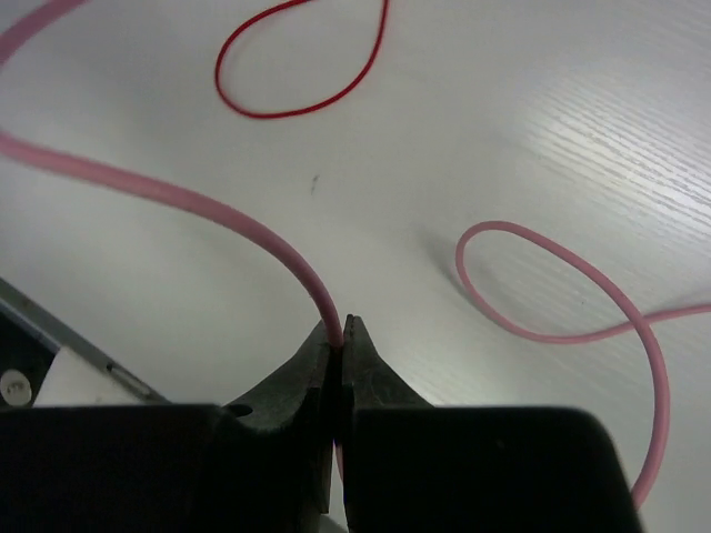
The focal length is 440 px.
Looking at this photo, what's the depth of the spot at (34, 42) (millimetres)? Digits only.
311
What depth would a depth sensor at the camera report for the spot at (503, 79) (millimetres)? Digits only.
238
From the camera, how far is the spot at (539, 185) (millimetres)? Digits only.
238
